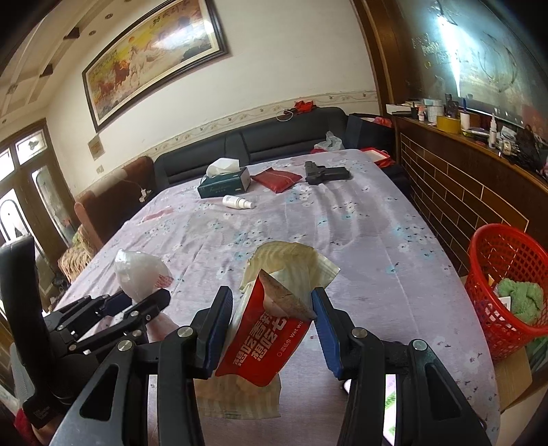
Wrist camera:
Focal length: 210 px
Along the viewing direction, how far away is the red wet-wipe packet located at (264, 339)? The camera is 3.6 inches from the red wet-wipe packet located at (264, 339).
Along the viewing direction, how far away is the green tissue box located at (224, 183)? The camera is 22.7 inches from the green tissue box located at (224, 183).
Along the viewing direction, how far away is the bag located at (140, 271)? The camera is 5.8 inches from the bag located at (140, 271).
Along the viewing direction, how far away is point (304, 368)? The camera is 7.1 inches from point (304, 368).
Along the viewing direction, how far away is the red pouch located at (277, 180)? The camera is 22.1 inches from the red pouch located at (277, 180).
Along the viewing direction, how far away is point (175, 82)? The camera is 57.3 inches from point (175, 82).
